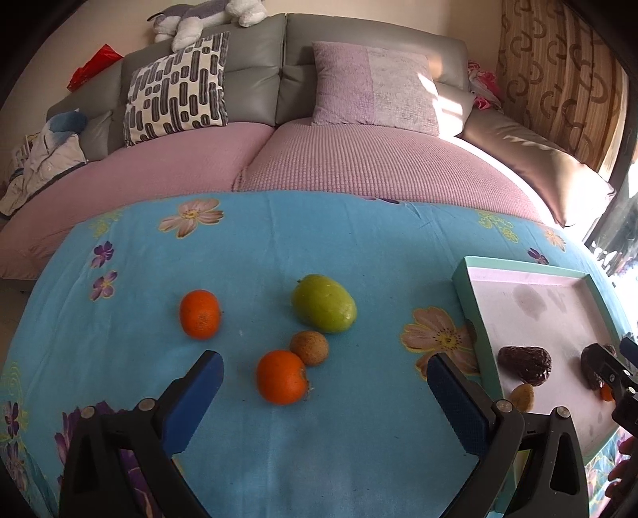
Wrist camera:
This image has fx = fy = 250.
Check whether the distance from the camera to the surface at (369, 240) is below 100 millimeters. -> no
How far back from the lens is the surface at (387, 85)? -> Its depth is about 516 millimeters.
Order the surface at (352, 350) and the surface at (195, 472) by distance to the camera: which is closest? -> The surface at (195, 472), by the look of it.
delta depth the surface at (240, 190) vs the surface at (207, 411)? -> Around 244 millimeters, I think.
